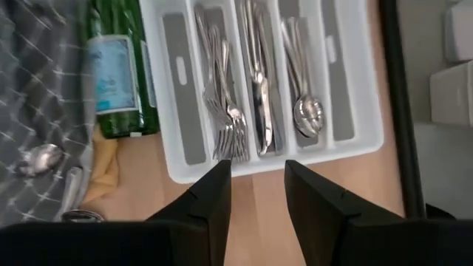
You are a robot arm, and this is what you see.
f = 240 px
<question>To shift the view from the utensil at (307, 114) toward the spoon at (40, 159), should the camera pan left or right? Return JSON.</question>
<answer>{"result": "left"}</answer>
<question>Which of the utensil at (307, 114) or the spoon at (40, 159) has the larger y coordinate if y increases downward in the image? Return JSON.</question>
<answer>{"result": "the spoon"}</answer>
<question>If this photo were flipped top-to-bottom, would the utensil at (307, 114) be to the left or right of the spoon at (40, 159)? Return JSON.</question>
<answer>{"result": "right"}</answer>
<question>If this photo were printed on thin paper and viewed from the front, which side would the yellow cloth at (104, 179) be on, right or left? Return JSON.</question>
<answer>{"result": "left"}</answer>
